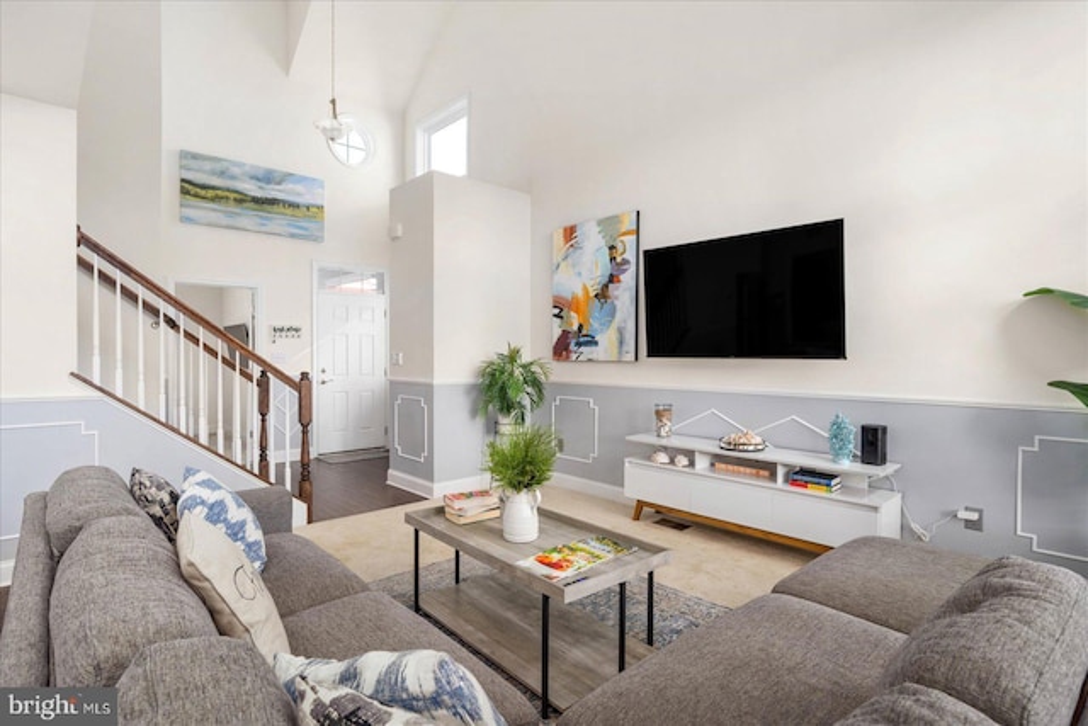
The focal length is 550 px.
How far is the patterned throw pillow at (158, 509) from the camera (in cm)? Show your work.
Endpoints: (131, 470), (177, 525)
Real size ~ 22.7 cm
Size in the image = sqrt((177 - 131)**2 + (525 - 470)**2) = 72 px
Distance = focal length * real size / size in the image = 550 * 22.7 / 72 = 173.4 cm
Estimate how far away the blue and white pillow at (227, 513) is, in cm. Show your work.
Endpoints: (187, 468), (261, 572)
Real size ~ 41.9 cm
Size in the image = sqrt((261 - 187)**2 + (572 - 468)**2) = 128 px
Distance = focal length * real size / size in the image = 550 * 41.9 / 128 = 180.0 cm
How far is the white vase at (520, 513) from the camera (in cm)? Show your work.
Endpoints: (524, 489), (524, 543)
Real size ~ 21.3 cm
Size in the image = 543 - 489 = 54 px
Distance = focal length * real size / size in the image = 550 * 21.3 / 54 = 216.9 cm
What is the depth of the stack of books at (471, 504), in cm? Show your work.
Endpoints: (443, 510), (500, 503)
Real size ~ 25.2 cm
Size in the image = sqrt((500 - 443)**2 + (510 - 503)**2) = 57 px
Distance = focal length * real size / size in the image = 550 * 25.2 / 57 = 243.2 cm
